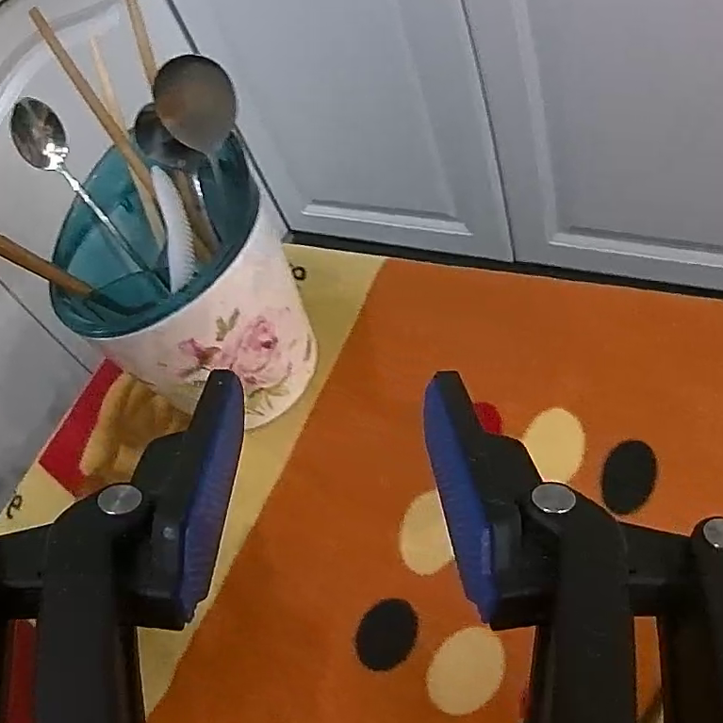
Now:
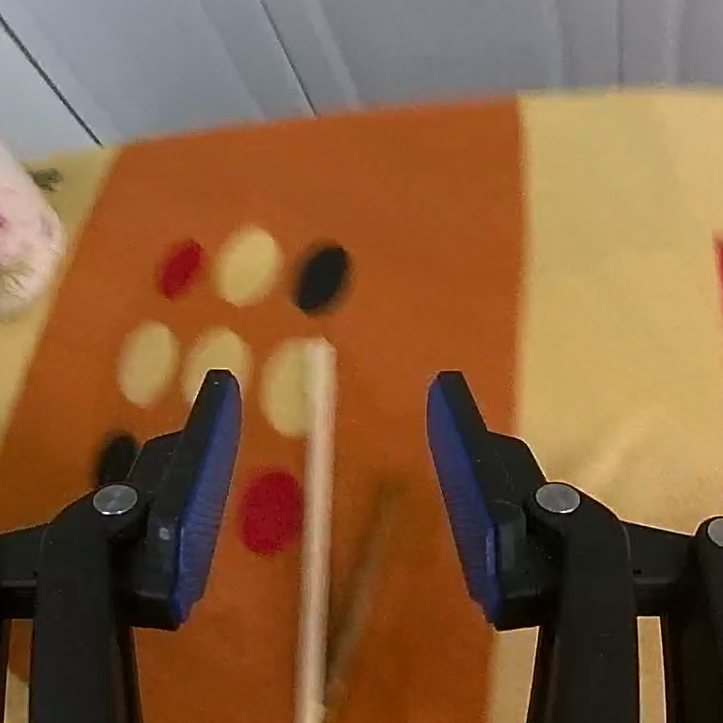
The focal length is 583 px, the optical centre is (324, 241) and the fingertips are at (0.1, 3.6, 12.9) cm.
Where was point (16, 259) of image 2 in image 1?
[276, 381]
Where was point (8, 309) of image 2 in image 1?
[248, 425]
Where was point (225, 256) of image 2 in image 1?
[527, 433]
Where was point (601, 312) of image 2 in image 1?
out of view
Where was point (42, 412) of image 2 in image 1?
[287, 553]
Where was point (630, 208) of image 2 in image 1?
out of view
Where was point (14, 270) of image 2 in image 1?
[271, 390]
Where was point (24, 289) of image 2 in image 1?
[273, 410]
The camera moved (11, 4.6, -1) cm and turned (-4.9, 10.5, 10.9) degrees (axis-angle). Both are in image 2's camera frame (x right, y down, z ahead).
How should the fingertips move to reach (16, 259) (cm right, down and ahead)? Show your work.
In image 1: (276, 381)
Lens distortion: too large to triangulate
Depth by eye ≈ 30.5 cm
Right of the camera ≈ -17.9 cm
Down from the camera ≈ 1.1 cm
From the fingertips = (right, down, depth) - fingertips = (-17.9, 1.1, 30.5) - (0.1, 3.6, 12.9) = (-18.0, -2.5, 17.6) cm
Would closing now pinch that exact spot? no
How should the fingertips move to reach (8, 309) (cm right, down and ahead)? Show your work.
In image 1: (248, 425)
Lens distortion: too large to triangulate
Depth by eye ≈ 31.5 cm
Right of the camera ≈ -19.2 cm
Down from the camera ≈ 4.1 cm
From the fingertips = (right, down, depth) - fingertips = (-19.2, 4.1, 31.5) - (0.1, 3.6, 12.9) = (-19.3, 0.5, 18.6) cm
Would closing now pinch that exact spot? no
